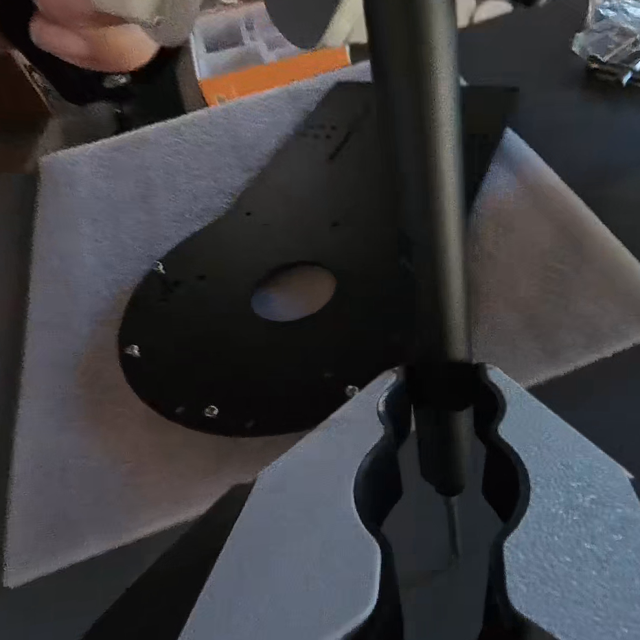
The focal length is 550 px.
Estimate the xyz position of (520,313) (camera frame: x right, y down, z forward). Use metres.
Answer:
(0.089, -0.003, 0.234)

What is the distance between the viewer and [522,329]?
0.228m

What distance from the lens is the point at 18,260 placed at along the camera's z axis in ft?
1.221

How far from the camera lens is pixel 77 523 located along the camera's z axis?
0.226 metres

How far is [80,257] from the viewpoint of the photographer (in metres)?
0.353

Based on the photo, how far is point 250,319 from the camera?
26.6 cm

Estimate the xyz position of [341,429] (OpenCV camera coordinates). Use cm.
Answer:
(0.5, 2.2, 10.8)

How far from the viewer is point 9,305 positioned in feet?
1.128

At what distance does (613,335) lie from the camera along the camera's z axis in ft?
0.695

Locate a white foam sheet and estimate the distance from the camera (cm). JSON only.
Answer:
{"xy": [98, 302], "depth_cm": 32.0}

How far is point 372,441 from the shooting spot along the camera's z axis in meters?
0.103
